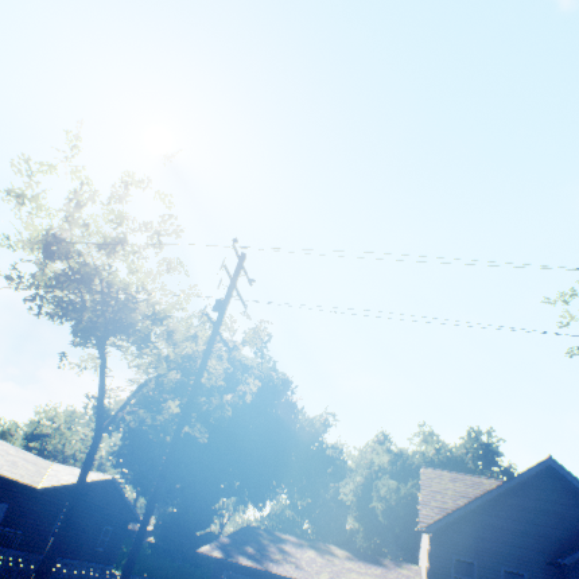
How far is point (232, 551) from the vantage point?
20045 millimetres

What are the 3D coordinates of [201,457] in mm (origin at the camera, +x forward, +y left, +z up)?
(42244, 9118, -17512)

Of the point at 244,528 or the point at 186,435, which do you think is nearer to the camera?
the point at 244,528

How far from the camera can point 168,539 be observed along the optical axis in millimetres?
44115

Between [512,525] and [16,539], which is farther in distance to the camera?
[16,539]

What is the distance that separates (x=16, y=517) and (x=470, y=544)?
987 inches

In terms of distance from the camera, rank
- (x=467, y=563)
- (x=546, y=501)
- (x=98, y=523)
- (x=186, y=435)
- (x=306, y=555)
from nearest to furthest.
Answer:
(x=546, y=501)
(x=306, y=555)
(x=467, y=563)
(x=98, y=523)
(x=186, y=435)

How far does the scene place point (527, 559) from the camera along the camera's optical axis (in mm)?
17716

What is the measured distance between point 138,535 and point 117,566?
3853cm

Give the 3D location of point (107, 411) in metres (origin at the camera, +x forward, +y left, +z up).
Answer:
(45.25, 19.96, -13.59)

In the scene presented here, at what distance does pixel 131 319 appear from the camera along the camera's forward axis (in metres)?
19.3

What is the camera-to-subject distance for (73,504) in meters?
18.0

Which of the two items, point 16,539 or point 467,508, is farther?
point 16,539

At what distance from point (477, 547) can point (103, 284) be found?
72.7 feet

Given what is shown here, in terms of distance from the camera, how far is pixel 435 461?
193 ft

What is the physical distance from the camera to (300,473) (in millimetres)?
50035

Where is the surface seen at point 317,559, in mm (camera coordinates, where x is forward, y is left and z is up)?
(20811, -1434, -14185)

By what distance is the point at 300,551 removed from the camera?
21735 millimetres

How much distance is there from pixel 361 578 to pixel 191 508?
1179 inches

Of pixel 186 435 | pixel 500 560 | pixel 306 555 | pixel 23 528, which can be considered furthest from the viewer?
pixel 186 435

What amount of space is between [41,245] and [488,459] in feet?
198

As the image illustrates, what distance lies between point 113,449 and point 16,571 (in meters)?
35.5

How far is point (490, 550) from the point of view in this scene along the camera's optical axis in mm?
18194
